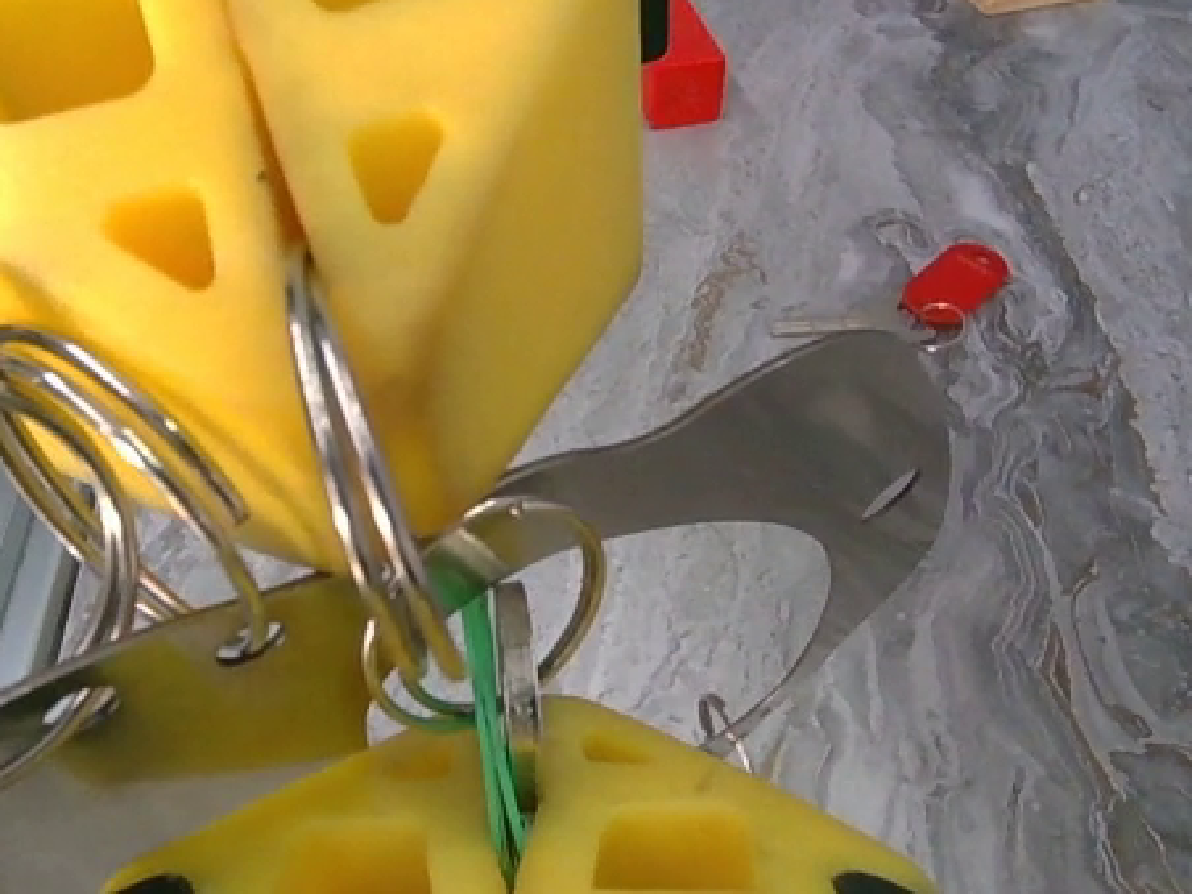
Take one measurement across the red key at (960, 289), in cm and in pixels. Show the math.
Physical span ≈ 2.2 cm
Opposite edges: (934, 261), (977, 308)
Apparent span = √((977 - 934)² + (308 - 261)²) = 64 px
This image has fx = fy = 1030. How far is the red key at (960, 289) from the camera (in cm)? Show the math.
Distance = focal length × physical span / apparent span = 1030 × 2.2 / 64 = 35.4 cm
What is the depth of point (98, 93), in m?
0.062
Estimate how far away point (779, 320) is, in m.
0.349
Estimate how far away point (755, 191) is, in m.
0.395
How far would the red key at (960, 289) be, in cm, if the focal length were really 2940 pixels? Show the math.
Distance = focal length × physical span / apparent span = 2940 × 2.2 / 64 = 101.1 cm
